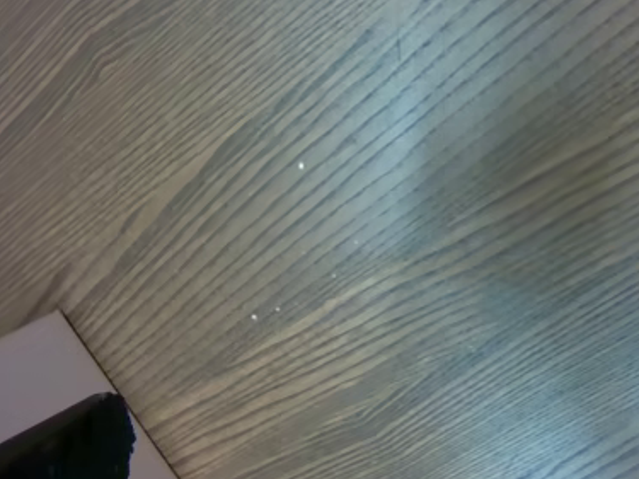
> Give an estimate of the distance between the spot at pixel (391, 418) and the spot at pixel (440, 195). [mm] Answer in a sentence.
The Euclidean distance from the spot at pixel (391, 418) to the spot at pixel (440, 195) measures 152 mm.
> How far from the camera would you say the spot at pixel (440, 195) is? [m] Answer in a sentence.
Along the camera's viewing axis, the spot at pixel (440, 195) is 0.32 m out.
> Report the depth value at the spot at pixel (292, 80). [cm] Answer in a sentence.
The z-distance from the camera to the spot at pixel (292, 80) is 33 cm.
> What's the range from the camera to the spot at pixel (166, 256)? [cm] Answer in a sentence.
Along the camera's viewing axis, the spot at pixel (166, 256) is 38 cm out.
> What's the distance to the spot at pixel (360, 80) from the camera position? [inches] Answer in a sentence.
Seen from the camera, the spot at pixel (360, 80) lies at a depth of 13 in.
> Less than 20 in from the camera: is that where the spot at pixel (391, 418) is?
yes
